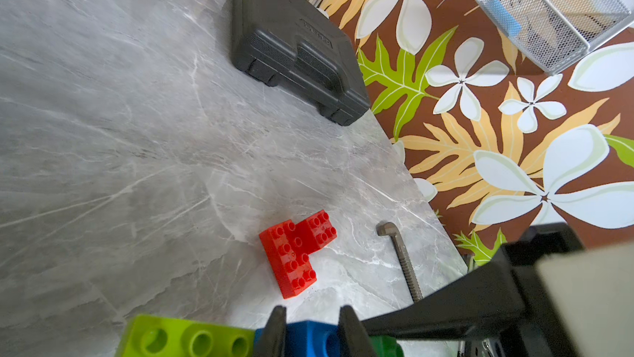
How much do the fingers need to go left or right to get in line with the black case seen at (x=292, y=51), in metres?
Best guess: 0.024 m left.
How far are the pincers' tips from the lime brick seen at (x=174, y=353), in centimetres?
That's about 4.7 cm.
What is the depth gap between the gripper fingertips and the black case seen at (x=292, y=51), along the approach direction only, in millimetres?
Roughly 297 mm ahead of the tips.
